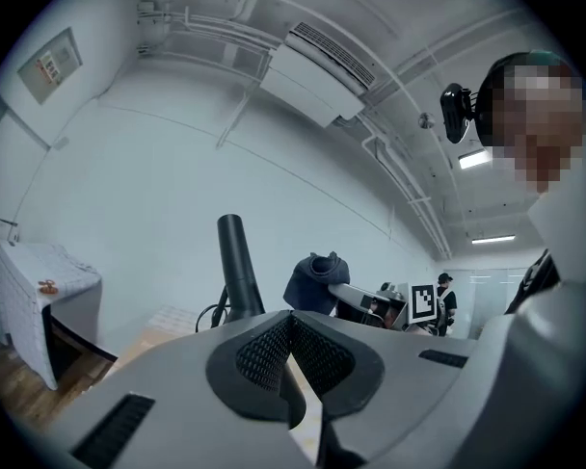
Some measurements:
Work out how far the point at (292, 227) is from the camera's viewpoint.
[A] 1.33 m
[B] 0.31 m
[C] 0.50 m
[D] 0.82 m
A
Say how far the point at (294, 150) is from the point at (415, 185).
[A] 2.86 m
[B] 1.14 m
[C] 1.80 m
C
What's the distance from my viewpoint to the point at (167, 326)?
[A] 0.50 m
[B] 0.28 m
A
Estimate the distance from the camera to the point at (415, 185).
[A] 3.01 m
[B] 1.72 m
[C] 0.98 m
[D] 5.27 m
B
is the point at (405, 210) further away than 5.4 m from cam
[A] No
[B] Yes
A
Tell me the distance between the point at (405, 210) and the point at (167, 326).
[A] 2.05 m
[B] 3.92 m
B
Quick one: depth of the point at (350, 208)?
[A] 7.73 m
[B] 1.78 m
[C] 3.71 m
B
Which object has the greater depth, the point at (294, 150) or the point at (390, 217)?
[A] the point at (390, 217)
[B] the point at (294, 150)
A
